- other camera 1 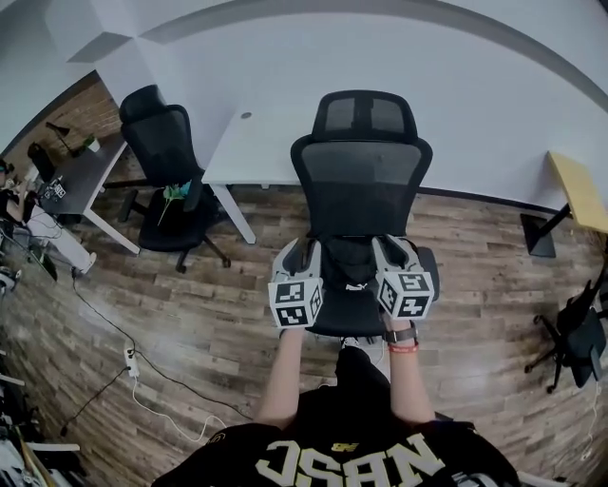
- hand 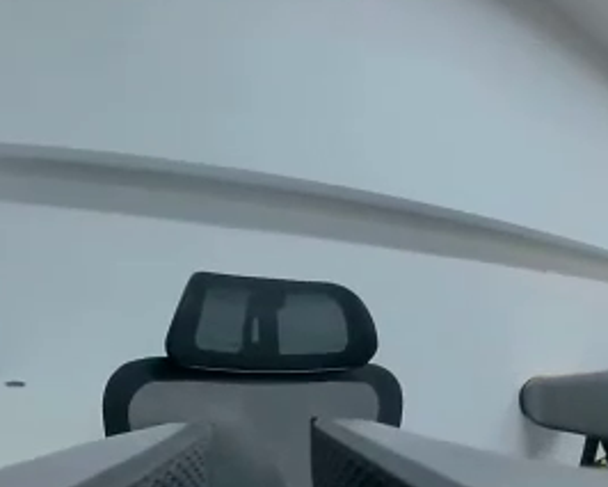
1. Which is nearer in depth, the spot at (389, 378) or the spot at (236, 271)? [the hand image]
spot at (389, 378)
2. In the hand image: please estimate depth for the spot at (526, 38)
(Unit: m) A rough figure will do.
1.6
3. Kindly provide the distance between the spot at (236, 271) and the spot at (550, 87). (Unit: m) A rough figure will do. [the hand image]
1.9
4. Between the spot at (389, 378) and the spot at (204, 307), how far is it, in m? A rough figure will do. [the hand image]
0.4
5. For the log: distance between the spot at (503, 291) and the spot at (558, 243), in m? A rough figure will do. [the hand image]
0.4
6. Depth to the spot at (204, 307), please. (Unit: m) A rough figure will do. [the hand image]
0.5
